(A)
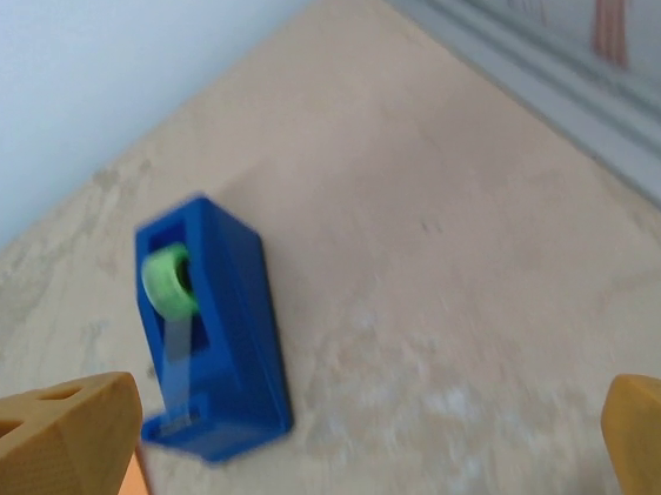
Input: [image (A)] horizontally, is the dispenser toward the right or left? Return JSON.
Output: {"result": "left"}
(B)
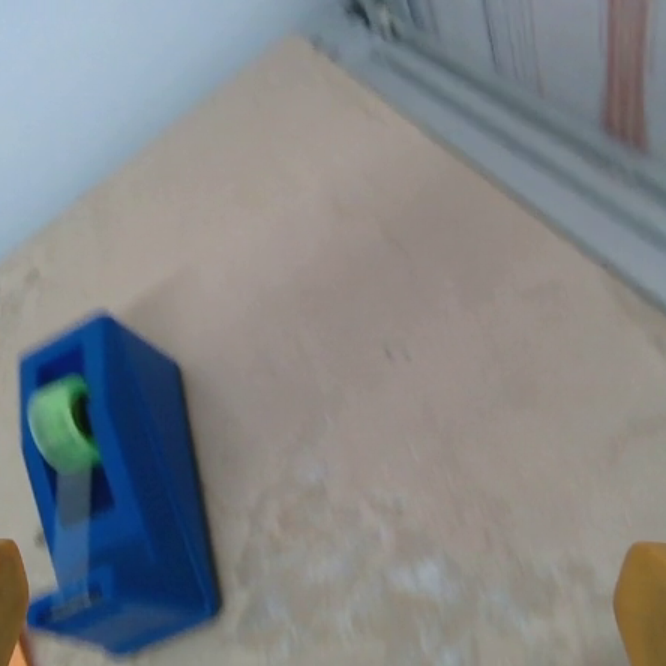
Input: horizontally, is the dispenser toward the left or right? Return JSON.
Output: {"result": "left"}
